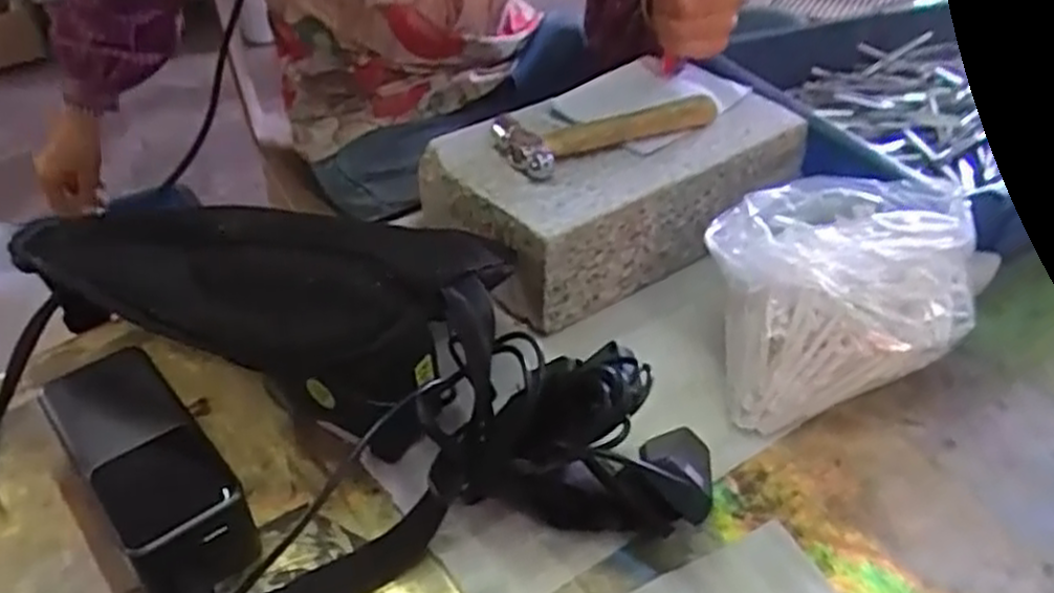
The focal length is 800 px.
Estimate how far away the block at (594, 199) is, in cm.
56.8
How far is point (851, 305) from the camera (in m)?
0.42
